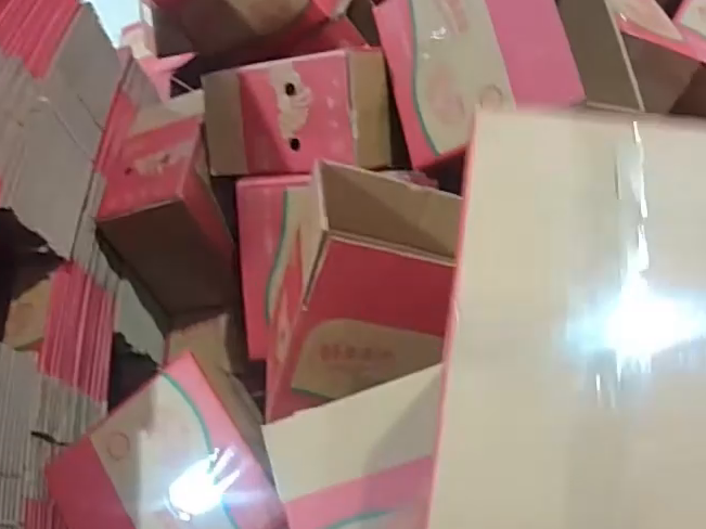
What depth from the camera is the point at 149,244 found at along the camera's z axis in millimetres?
1125

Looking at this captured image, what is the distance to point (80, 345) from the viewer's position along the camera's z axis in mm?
1001

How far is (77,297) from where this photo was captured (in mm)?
1005

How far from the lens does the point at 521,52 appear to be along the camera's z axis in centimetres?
77.8

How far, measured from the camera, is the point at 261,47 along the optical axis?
1232 mm

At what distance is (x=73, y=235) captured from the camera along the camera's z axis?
996mm

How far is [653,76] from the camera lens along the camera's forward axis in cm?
99.5

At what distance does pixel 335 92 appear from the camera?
90.1cm

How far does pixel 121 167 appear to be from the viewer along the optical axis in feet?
3.654
